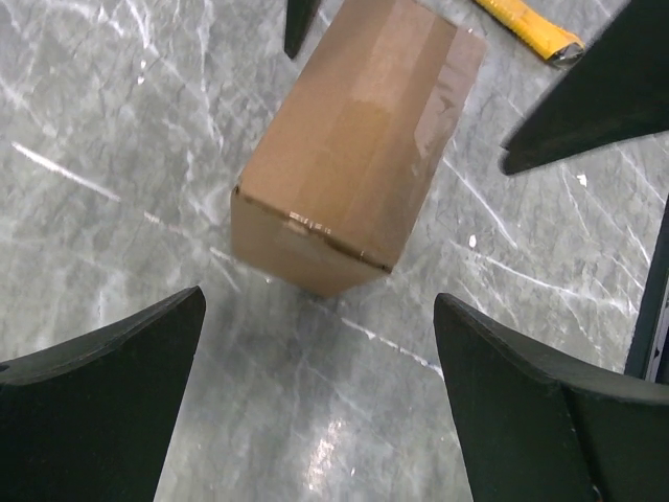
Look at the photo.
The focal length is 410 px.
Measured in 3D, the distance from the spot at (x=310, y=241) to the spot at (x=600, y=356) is 0.238 m.
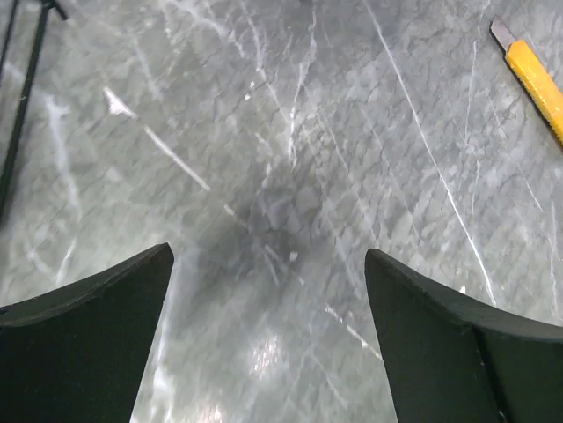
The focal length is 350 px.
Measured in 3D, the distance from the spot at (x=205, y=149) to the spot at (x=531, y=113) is 0.287 m.
